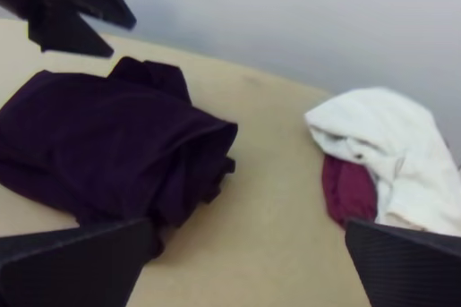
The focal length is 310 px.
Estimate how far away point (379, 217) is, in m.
0.309
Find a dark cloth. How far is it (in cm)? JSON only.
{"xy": [100, 145], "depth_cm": 25.1}
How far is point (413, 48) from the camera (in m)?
0.559
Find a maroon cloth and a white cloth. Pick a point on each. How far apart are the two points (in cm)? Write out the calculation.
Maroon cloth: at (348, 183), depth ≈ 34.1 cm
White cloth: at (372, 128), depth ≈ 36.2 cm
Offset across the image ≈ 7.6 cm
Depth offset = 36.2 - 34.1 = 2.1 cm
Distance = √(offset across the image² + depth offset²) = √(7.6² + 2.1²) = 7.9 cm
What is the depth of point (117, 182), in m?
0.234
